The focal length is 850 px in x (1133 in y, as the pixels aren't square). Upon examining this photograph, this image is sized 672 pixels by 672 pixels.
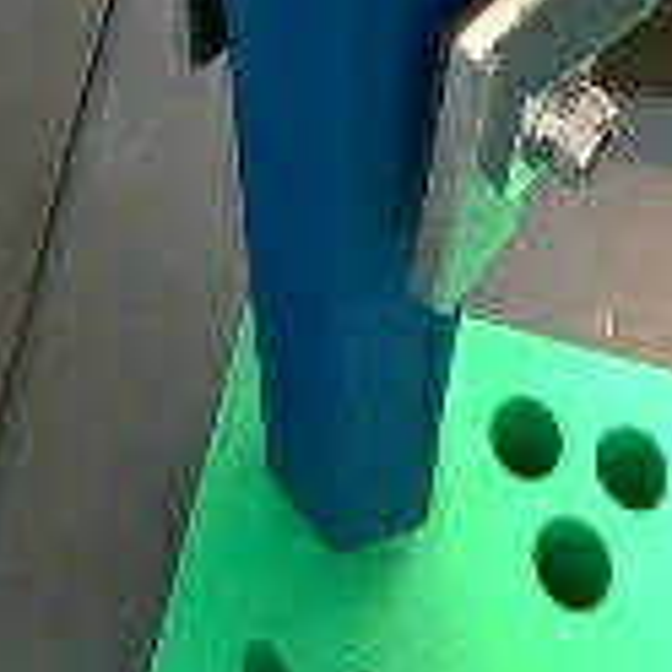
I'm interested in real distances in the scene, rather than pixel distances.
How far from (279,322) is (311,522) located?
0.222ft

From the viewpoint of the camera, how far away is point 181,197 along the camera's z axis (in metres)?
0.36

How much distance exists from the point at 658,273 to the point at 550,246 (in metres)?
0.04

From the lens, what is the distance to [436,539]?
9.87 inches

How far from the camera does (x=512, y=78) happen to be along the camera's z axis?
119mm

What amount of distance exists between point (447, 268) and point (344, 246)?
2.2 cm

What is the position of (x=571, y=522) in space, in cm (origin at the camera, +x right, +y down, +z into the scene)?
(6.9, 4.1, 25.7)

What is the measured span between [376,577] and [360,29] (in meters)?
0.15

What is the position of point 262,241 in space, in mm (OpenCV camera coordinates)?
(-15, -15, 177)

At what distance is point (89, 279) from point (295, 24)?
23.4 cm

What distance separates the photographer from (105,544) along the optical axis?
298 mm

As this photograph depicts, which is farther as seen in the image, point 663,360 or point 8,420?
point 663,360

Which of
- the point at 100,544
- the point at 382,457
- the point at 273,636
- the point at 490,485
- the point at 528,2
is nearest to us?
the point at 528,2

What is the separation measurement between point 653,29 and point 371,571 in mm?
238

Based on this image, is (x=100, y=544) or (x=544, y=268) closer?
(x=100, y=544)

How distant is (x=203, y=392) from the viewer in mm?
325

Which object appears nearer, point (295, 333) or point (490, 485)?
point (295, 333)

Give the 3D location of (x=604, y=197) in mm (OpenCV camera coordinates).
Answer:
(115, -45, 373)

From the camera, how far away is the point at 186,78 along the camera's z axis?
39.5 centimetres

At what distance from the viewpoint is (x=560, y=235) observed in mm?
364

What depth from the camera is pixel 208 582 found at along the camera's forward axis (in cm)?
24.2

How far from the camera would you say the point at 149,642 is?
0.28 meters

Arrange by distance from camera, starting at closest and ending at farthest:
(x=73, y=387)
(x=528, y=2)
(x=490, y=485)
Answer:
(x=528, y=2) < (x=490, y=485) < (x=73, y=387)
